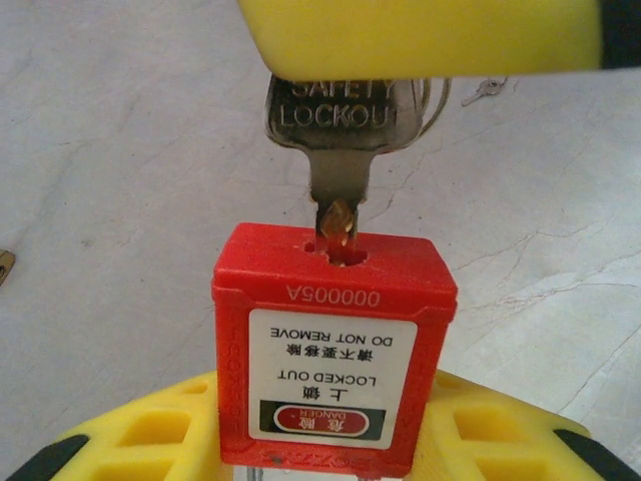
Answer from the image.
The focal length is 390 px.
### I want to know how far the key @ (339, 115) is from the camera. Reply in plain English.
Looking through the camera, the key @ (339, 115) is about 6.2 cm away.

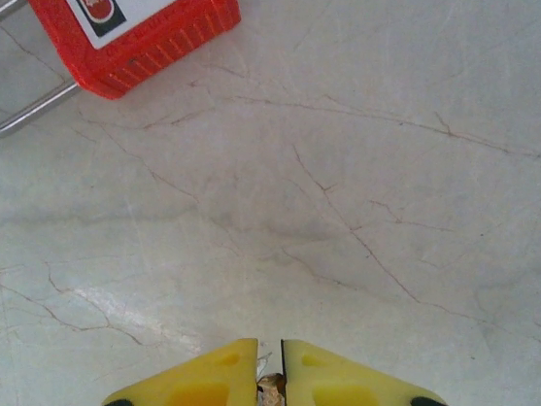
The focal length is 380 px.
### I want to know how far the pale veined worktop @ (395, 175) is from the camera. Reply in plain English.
Looking through the camera, the pale veined worktop @ (395, 175) is about 11.4 cm away.

